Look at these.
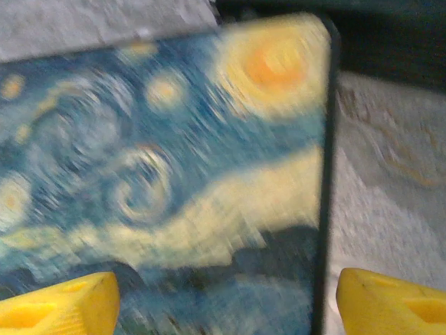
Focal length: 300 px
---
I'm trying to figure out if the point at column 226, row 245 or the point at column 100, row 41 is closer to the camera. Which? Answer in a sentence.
That's the point at column 226, row 245.
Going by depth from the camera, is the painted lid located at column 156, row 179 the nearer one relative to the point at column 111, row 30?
yes
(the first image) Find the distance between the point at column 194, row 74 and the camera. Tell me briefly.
Looks like 13.4 cm.
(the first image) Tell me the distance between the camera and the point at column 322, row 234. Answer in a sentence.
It's about 9.7 cm away.
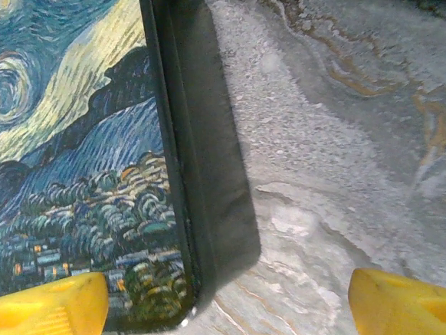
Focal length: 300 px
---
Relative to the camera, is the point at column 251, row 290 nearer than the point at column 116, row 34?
no
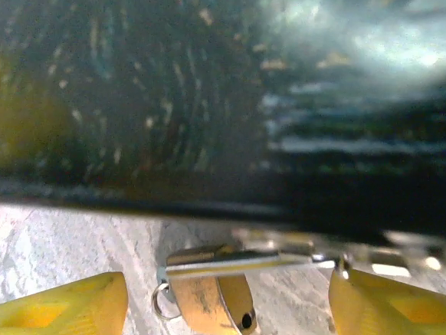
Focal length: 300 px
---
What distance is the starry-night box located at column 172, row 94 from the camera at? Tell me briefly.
3.2 cm from the camera.
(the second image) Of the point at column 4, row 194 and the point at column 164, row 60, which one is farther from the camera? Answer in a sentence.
The point at column 4, row 194 is deeper.
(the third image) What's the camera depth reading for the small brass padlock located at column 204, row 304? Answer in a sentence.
It's about 9.7 cm away.
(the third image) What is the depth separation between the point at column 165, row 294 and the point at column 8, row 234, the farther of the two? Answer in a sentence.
The gap is 4.3 cm.
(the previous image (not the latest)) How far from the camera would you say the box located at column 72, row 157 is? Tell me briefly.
Estimated at 11.0 cm.
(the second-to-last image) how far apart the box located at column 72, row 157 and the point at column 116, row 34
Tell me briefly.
roughly 4.7 cm
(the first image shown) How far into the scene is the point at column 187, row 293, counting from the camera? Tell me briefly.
11.0 cm.
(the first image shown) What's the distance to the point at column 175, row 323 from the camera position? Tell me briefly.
Looks like 10.9 cm.
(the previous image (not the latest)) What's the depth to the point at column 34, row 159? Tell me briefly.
Estimated at 11.8 cm.
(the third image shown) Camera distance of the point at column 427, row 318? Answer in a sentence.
The point at column 427, row 318 sits about 6.9 cm away.
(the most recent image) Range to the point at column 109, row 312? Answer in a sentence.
The camera is 8.1 cm from the point at column 109, row 312.
